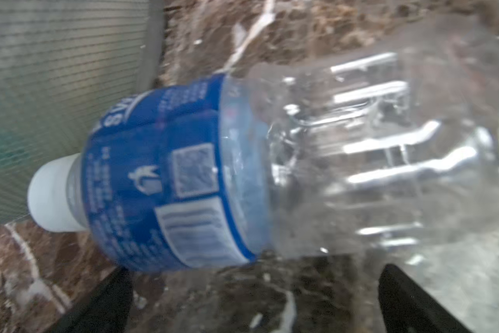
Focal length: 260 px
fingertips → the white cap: 7.2 cm
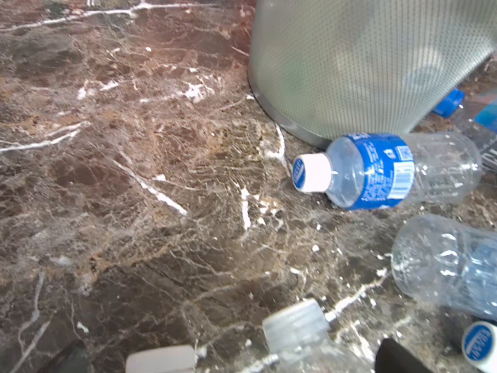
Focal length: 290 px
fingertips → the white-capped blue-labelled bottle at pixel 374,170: 19.1 cm
